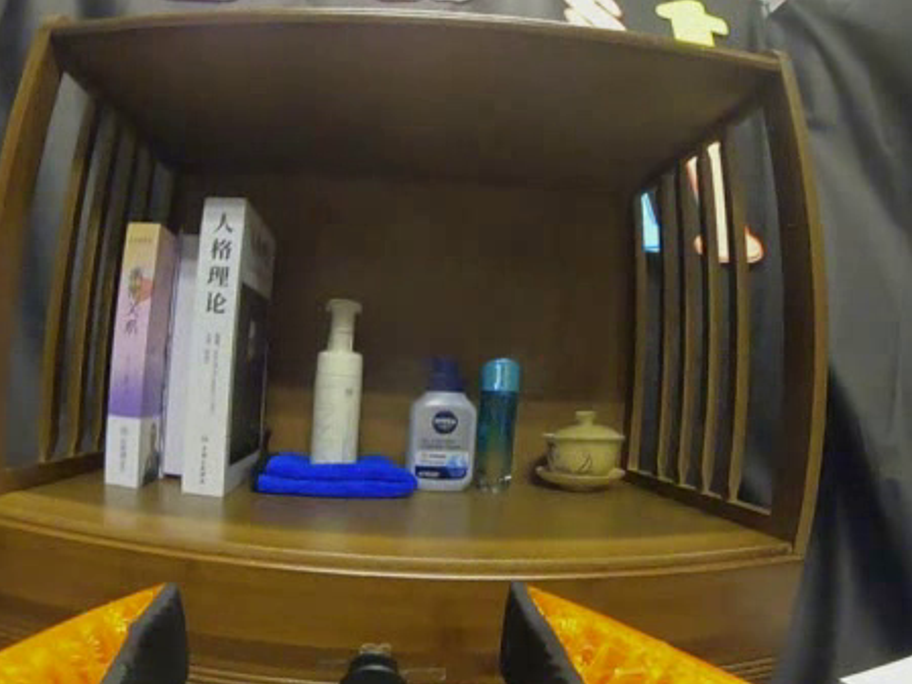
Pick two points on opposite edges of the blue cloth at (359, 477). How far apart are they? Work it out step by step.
Actual size ≈ 13.4 cm
Endpoints: (259, 473), (418, 480)
Size in the image = √((418 - 259)² + (480 - 473)²) = 159 px
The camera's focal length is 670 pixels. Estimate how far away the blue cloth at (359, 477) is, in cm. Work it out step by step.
Depth = focal length · actual size / size in the image = 670 · 13.4 / 159 = 56.5 cm
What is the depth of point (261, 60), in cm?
45.4
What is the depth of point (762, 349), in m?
1.023
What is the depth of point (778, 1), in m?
1.414
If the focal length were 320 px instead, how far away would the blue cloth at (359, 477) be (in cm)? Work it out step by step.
Depth = focal length · actual size / size in the image = 320 · 13.4 / 159 = 27.0 cm
